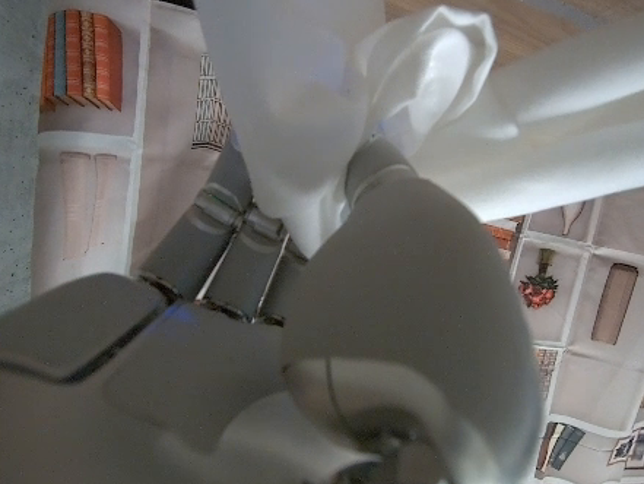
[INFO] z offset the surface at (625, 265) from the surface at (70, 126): 22 cm.
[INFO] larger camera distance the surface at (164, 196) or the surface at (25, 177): The surface at (25, 177).
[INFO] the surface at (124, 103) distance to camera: 47 cm.
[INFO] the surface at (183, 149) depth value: 52 cm.
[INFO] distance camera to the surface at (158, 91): 49 cm.
